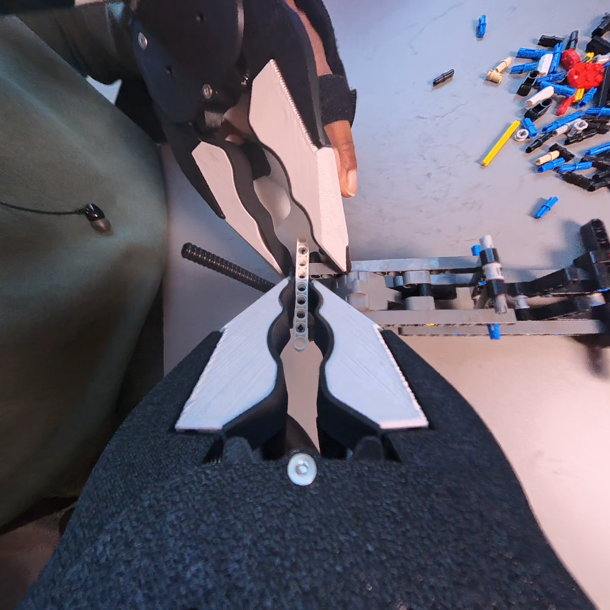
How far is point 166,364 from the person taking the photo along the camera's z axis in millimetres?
235

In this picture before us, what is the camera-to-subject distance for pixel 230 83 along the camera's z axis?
0.404ft

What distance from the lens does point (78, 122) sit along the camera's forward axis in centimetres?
21.2

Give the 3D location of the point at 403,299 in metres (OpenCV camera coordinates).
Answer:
(0.061, -0.004, 0.157)

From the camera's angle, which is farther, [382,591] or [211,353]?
[211,353]

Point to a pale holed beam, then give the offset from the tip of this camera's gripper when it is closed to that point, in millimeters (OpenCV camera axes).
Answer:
(301, 294), offset (-2, 9, -21)

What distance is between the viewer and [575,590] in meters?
0.041

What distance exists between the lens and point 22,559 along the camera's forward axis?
1.034 metres

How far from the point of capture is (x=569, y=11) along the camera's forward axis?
20.1 centimetres

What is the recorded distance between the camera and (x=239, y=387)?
0.073m

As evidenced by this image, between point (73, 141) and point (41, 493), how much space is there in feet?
0.923

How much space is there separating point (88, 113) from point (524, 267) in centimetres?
37.0

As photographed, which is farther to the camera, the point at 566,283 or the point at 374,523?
the point at 566,283

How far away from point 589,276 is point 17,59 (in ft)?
1.342

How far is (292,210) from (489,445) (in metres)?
0.215

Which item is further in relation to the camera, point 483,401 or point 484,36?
point 484,36

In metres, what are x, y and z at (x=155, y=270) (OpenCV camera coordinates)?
(-0.138, -0.031, 0.236)

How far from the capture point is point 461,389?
17.0cm
